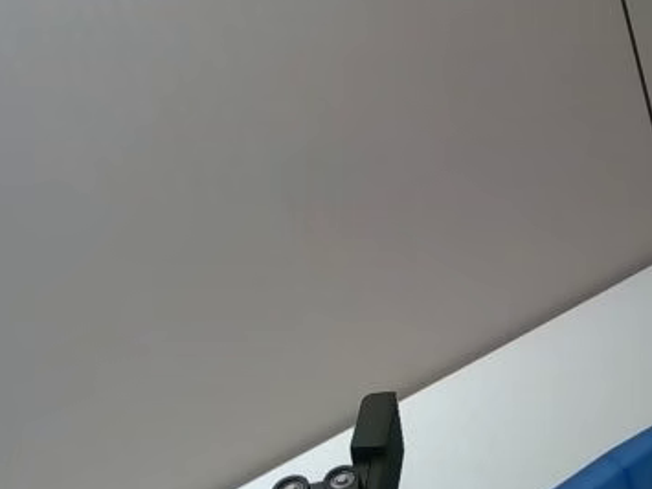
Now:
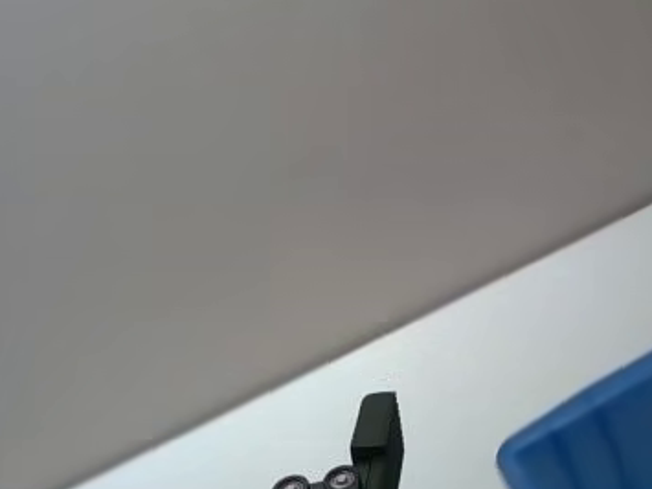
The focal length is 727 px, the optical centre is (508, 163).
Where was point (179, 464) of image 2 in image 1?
out of view
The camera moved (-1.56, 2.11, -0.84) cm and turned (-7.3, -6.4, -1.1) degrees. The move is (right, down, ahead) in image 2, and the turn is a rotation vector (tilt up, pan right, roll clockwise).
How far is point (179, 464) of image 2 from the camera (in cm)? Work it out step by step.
Match in image 1: out of view, so can't triangulate
Depth ≈ 47.6 cm
